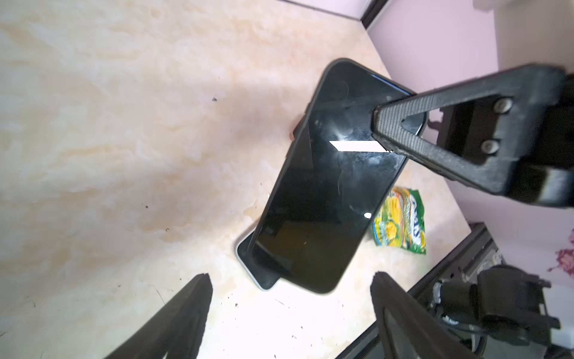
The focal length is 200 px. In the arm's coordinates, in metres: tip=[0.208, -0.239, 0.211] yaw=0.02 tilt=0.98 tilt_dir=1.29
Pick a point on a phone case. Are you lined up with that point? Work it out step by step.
Phone case: at (326, 192)
Where the gripper would land if lowered straight down: (225, 280)
Error right in the picture ≈ 0.035 m
Error up in the picture ≈ 0.053 m
Picture right, in the arm's axes = (cos(yaw), sin(yaw)) = (cos(0.02), sin(0.02)) = (1.000, 0.020)
Picture up, in the arm's axes = (-sin(yaw), cos(yaw)) = (-0.020, 1.000)
Move = error right * picture right + error up * picture up = 0.035 * (1.000, 0.020) + 0.053 * (-0.020, 1.000) = (0.034, 0.054) m
New position = tip + move = (0.208, -0.239) + (0.034, 0.054) = (0.242, -0.185) m
Length of the move = sqrt(0.034^2 + 0.054^2) = 0.064 m
Lined up (within 0.02 m)? 0.064 >= 0.02, so no
